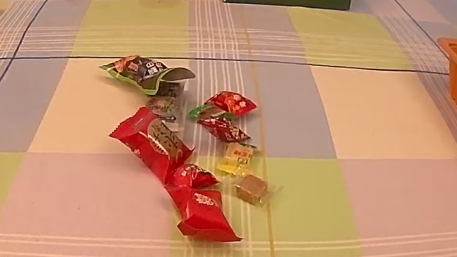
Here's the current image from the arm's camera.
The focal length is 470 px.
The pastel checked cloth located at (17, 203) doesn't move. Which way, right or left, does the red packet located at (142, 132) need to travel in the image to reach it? left
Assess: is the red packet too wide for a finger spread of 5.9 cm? no
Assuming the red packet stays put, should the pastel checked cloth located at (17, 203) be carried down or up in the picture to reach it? up
